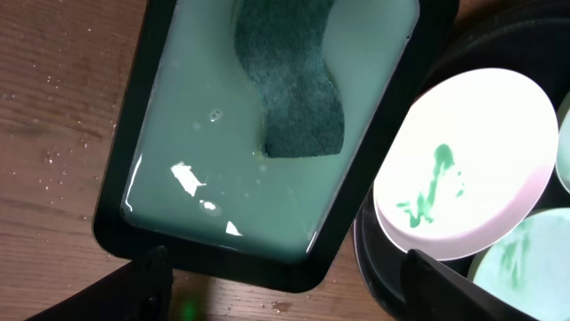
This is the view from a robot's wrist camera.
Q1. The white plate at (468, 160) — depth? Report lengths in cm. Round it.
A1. 28 centimeters

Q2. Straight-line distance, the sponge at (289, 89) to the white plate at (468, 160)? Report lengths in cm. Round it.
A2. 19 centimeters

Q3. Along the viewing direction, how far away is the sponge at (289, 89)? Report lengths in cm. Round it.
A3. 21 centimeters

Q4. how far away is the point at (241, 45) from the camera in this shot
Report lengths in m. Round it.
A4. 0.19 meters

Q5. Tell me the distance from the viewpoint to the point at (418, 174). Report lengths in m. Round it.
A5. 0.27 meters

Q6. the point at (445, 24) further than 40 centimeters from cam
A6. No

